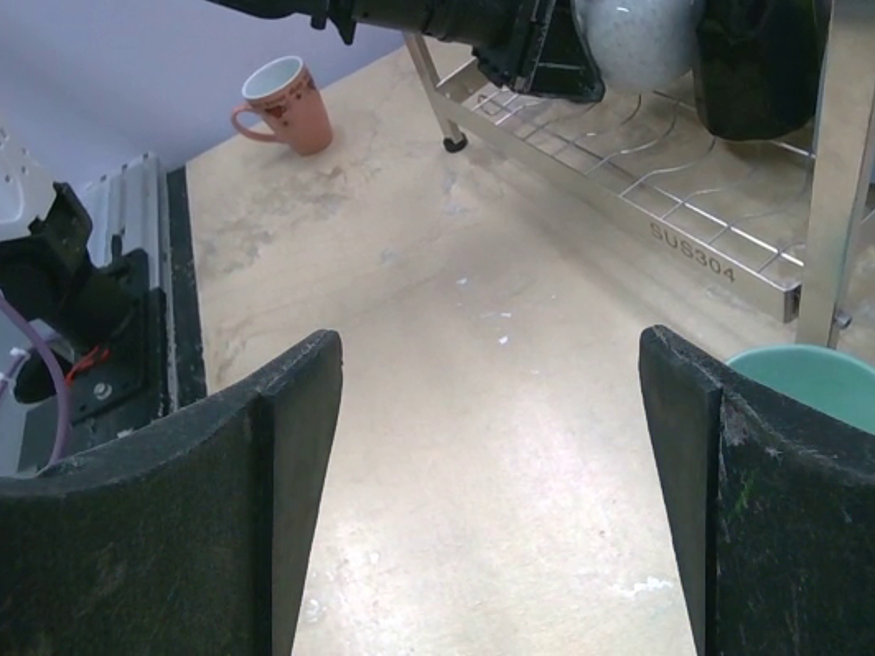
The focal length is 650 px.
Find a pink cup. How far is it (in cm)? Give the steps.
Location: (279, 94)
Edges: (257, 71), (298, 153)
Size in the image = sqrt((298 - 257)^2 + (153 - 71)^2) = 92 px
Physical size ≈ 9.4 cm
Depth = focal length * physical size / size in the image = 650 * 9.4 / 92 = 66.4 cm
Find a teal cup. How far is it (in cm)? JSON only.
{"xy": [824, 379], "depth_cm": 32.6}
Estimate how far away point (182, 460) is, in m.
0.076
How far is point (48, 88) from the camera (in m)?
0.715
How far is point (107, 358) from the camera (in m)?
0.564
